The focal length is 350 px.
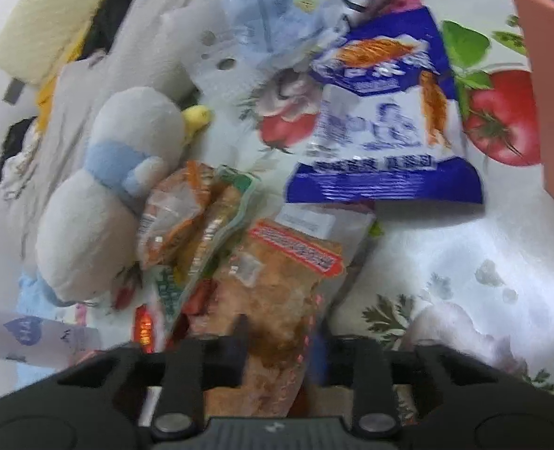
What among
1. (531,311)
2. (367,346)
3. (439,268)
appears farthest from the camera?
(439,268)

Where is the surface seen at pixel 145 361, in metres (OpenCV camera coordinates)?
(-0.035, 0.036, 0.082)

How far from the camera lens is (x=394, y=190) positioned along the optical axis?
0.16 metres

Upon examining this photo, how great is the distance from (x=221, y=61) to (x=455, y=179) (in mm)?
247

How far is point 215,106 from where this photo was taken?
347 mm

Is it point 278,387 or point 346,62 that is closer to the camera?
point 278,387

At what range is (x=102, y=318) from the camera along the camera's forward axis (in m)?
0.37

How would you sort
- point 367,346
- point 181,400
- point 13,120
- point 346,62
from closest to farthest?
point 181,400 → point 367,346 → point 346,62 → point 13,120

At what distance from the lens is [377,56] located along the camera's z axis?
0.705ft

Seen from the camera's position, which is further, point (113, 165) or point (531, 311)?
point (113, 165)

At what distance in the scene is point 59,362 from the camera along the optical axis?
320 millimetres

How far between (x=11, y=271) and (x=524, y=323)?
5.633ft

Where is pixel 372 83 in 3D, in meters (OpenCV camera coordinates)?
(0.059, -0.087, 0.196)

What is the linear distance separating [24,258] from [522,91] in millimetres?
908

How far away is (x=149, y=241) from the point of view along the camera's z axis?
24.9cm

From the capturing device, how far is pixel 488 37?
17.8cm

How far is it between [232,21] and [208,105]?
96 millimetres

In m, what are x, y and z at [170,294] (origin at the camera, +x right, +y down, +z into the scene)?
(-0.082, 0.053, 0.255)

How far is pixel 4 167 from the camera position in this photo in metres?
1.32

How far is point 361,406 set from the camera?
6.1cm

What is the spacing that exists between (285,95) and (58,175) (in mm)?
395

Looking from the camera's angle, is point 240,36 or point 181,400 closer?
point 181,400

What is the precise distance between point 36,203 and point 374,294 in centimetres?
74.8
